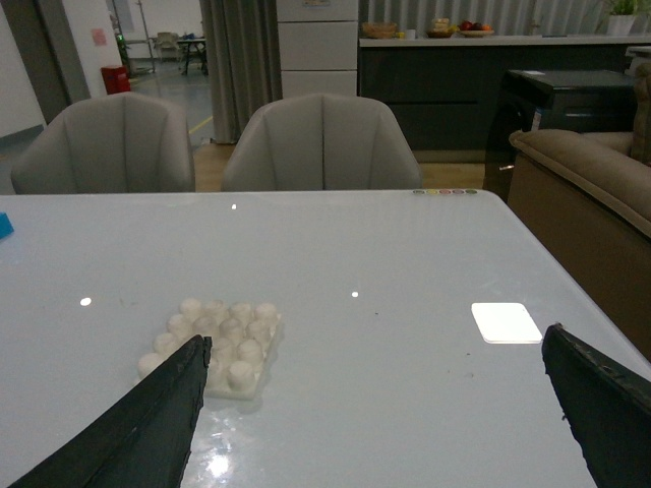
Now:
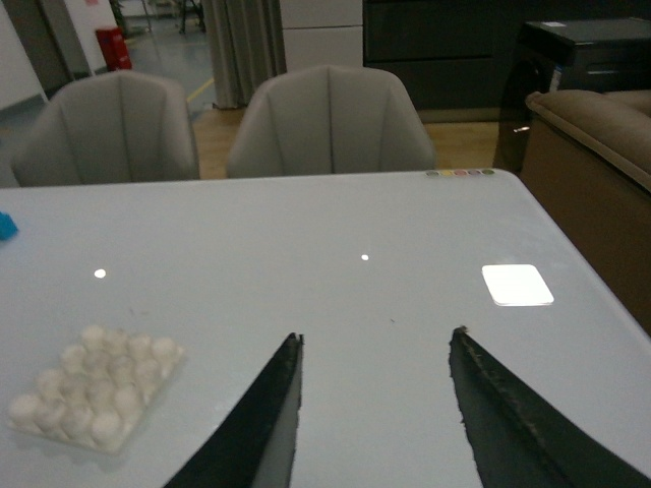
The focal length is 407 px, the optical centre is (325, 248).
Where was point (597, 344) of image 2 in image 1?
hidden
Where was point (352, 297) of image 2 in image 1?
[339, 294]
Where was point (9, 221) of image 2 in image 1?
[7, 222]
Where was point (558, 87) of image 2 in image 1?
[539, 127]
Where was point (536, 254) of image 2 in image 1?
[517, 261]
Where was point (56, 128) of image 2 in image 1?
[59, 142]
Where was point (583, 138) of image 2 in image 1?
[563, 172]
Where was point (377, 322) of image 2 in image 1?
[363, 316]
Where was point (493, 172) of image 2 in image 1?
[477, 192]
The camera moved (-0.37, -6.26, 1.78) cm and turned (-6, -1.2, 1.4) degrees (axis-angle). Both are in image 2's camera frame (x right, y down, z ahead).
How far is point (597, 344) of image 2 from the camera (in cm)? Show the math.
Same point in image 1: hidden, so can't triangulate
Depth by eye ≈ 46.6 cm
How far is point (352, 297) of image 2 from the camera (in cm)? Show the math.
Same point in image 1: (339, 294)
Lens distortion: small
Without the rotation = (339, 294) rotated by (6, 1.2, -1.4) degrees = (348, 251)
Disparity in y = 251 - 297 = -46 px
Pixels from centre = 251 - 248 = 3 px
Depth = (focal length · move down - pixels from centre · move ahead) / disparity = (407 · (-6.26) - 3 · 1.78) / (-46) = (-2547.82 - 5.34) / (-46) = -2553.16 / (-46) = 55.5 cm
